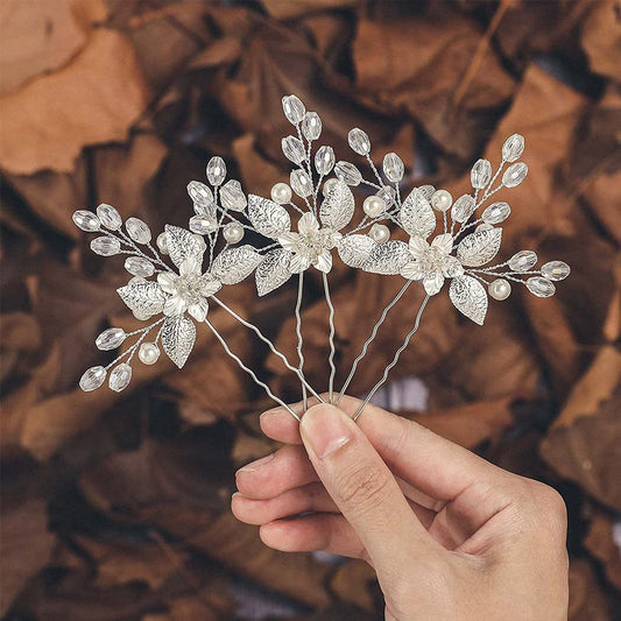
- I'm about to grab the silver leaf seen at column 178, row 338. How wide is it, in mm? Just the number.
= 11
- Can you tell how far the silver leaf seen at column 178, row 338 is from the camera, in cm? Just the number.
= 39.3
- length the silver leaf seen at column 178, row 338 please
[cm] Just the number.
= 1.7
